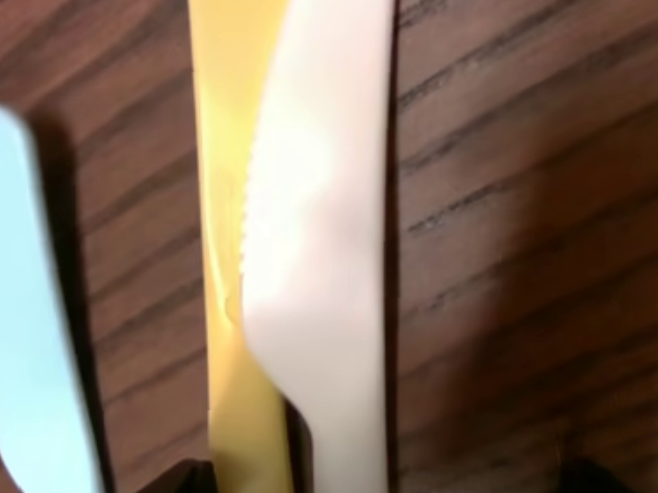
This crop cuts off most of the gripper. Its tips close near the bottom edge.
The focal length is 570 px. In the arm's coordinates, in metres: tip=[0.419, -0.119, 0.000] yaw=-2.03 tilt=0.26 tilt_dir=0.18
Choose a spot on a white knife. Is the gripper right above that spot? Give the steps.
White knife: at (20, 321)
Going straight down, the gripper lands at: (382, 471)
Offset right in the picture: about -0.068 m
Offset up in the picture: about 0.023 m
Picture right, in the arm's axes = (cos(yaw), sin(yaw)) = (cos(-2.03), sin(-2.03)) = (-0.443, -0.896)
Picture up, in the arm's axes = (-sin(yaw), cos(yaw)) = (0.896, -0.443)
Move = offset right * picture right + offset up * picture up = -0.068 * (-0.443, -0.896) + 0.023 * (0.896, -0.443) = (0.051, 0.051) m
Goal = tip + move = (0.419, -0.119) + (0.051, 0.051) = (0.470, -0.068) m
Length of the move = sqrt(0.051^2 + 0.051^2) = 0.072 m
Lined up (within 0.02 m)? 0.072 >= 0.02, so no
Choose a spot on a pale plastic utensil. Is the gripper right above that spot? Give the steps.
Pale plastic utensil: at (312, 249)
Going straight down, the gripper lands at: (382, 471)
Offset right in the picture: about -0.011 m
Offset up in the picture: about 0.039 m
Picture right, in the arm's axes = (cos(yaw), sin(yaw)) = (cos(-2.03), sin(-2.03)) = (-0.443, -0.896)
Picture up, in the arm's axes = (-sin(yaw), cos(yaw)) = (0.896, -0.443)
Move = offset right * picture right + offset up * picture up = -0.011 * (-0.443, -0.896) + 0.039 * (0.896, -0.443) = (0.040, -0.007) m
Goal = tip + move = (0.419, -0.119) + (0.040, -0.007) = (0.459, -0.126) m
Length of the move = sqrt(0.040^2 + (-0.007)^2) = 0.041 m
Lined up (within 0.02 m)? 0.041 >= 0.02, so no
